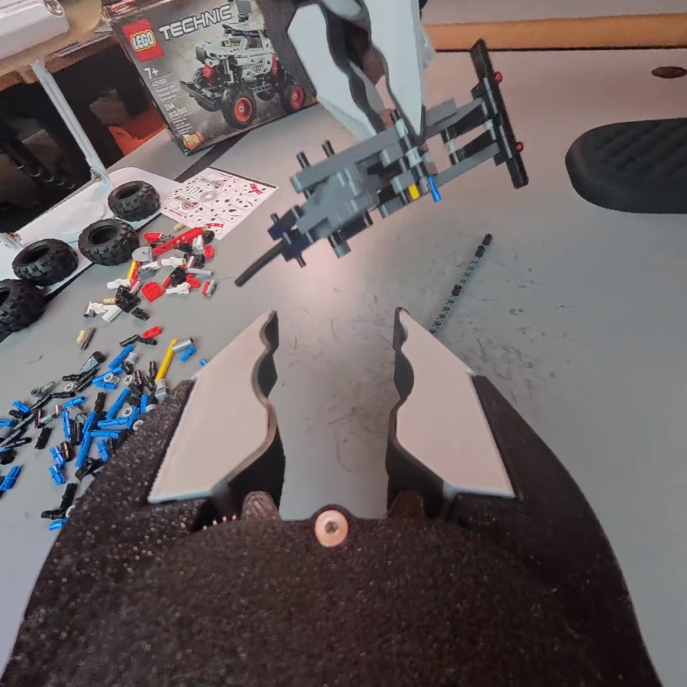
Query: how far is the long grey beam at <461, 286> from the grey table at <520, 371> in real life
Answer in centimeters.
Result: About 7.6 centimeters, straight-line.
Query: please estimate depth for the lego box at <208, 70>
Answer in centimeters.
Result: It's about 37.7 centimeters away.
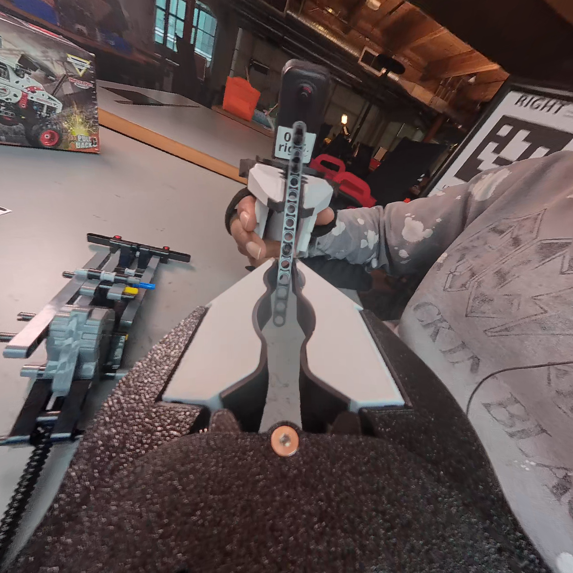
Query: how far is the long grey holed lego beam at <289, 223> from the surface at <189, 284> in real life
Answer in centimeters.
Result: About 18.1 centimeters, straight-line.
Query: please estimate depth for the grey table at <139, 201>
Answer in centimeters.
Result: It's about 36.8 centimeters away.
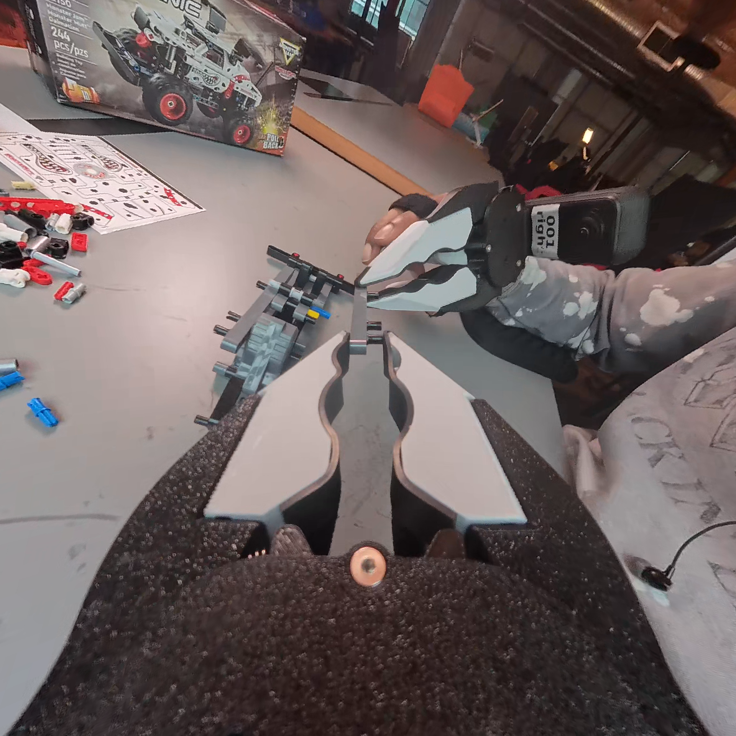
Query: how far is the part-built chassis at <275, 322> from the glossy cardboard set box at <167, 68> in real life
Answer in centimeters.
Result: About 39.2 centimeters, straight-line.
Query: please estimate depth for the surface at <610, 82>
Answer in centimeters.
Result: It's about 384.9 centimeters away.
